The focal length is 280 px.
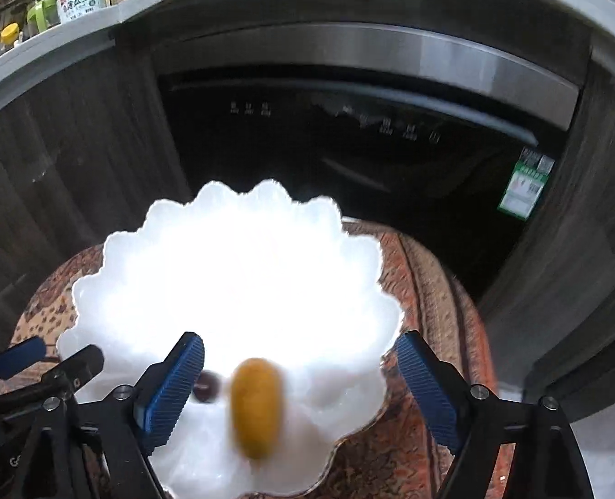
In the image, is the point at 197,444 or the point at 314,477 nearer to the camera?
the point at 314,477

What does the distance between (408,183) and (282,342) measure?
0.789ft

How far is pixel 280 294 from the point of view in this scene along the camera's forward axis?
0.26 meters

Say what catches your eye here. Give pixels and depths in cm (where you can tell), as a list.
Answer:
- white scalloped bowl [241,271]: 27.5 cm
- small dark red fruit [207,386]: 20.3 cm
- dark glass appliance door [341,143]
- yellow-orange oblong fruit [256,407]: 17.3 cm

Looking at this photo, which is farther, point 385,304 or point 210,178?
point 210,178

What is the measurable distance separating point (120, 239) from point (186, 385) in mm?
225

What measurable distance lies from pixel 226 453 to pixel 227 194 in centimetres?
24.0

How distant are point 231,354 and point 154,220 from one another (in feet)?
0.52

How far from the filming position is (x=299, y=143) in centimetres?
36.3

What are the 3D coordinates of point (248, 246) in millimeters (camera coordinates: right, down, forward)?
(-60, -3, 280)

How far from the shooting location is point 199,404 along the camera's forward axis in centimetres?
19.2

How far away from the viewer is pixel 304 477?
0.382ft

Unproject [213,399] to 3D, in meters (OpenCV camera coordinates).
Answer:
(-0.076, 0.122, 0.197)

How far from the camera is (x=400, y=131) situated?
0.933ft

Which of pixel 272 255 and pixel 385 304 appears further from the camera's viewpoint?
pixel 272 255

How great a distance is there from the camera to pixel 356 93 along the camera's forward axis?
276 millimetres

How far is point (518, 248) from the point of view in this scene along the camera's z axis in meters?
0.30

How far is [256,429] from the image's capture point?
163 millimetres
